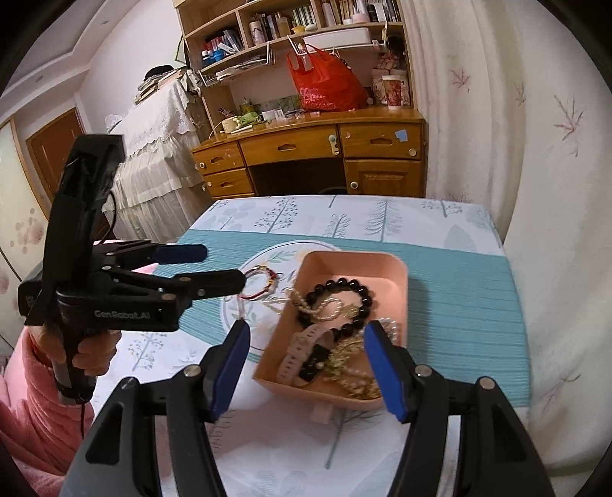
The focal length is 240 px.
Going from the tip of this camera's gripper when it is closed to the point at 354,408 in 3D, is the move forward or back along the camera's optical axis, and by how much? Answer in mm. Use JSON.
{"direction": "forward", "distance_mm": 58}

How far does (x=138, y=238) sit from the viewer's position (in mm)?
1686

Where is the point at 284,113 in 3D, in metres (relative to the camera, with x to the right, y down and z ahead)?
(-0.119, -0.782, 1.037)

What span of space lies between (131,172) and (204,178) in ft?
2.264

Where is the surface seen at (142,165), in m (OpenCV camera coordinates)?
(-1.089, -0.651, 1.172)

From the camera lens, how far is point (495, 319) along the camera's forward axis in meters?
0.214

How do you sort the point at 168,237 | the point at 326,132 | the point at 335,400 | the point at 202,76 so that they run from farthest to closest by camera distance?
the point at 168,237, the point at 202,76, the point at 326,132, the point at 335,400

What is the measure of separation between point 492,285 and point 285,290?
295 millimetres

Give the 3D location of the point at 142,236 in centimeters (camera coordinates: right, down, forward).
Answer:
(-140.4, -23.0, 163.4)

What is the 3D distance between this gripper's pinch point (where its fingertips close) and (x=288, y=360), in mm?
108

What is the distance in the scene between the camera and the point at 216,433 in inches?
7.63

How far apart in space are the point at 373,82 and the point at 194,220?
1329 mm

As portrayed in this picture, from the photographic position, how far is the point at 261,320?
29.7cm

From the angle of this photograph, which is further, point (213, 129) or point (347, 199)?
point (213, 129)

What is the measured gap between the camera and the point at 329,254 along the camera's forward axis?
0.299 metres

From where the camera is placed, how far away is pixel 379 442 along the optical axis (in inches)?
6.44

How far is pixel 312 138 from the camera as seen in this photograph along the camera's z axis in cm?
89.5

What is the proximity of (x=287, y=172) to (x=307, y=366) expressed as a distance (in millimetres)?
1346

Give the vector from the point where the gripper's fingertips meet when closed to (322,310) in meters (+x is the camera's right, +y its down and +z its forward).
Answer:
(0.018, 0.022, 0.157)

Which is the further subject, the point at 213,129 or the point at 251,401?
the point at 213,129

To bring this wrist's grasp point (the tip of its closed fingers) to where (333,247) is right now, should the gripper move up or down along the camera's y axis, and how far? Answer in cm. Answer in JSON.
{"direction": "up", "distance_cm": 6.1}

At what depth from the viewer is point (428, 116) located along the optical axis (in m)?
0.641

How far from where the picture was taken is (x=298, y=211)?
1.541 feet

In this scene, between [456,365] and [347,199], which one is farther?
[347,199]

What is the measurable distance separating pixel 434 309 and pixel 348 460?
196 mm

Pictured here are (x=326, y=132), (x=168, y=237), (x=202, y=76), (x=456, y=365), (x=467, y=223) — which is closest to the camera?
(x=456, y=365)

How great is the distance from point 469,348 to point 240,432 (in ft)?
0.875
